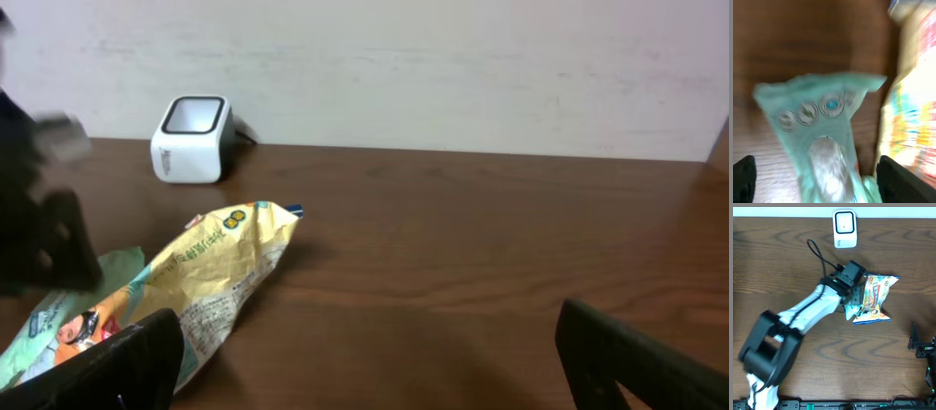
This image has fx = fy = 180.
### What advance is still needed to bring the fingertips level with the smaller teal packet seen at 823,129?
20 millimetres

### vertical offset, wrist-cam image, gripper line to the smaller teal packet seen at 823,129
9 millimetres up

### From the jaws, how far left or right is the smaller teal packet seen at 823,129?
6 millimetres to the right

